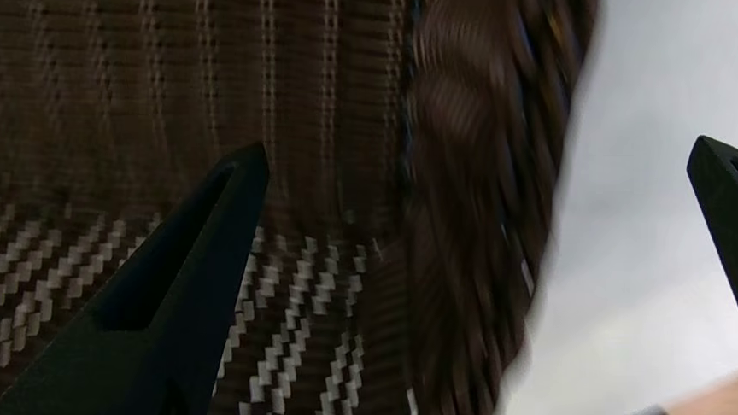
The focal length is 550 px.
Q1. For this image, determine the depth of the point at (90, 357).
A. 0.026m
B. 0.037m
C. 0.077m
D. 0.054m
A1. C

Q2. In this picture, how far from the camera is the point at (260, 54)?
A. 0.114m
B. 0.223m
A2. B

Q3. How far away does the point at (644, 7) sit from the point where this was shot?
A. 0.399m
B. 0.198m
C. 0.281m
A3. B

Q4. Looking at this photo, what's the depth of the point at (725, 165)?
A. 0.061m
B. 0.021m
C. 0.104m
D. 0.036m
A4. C

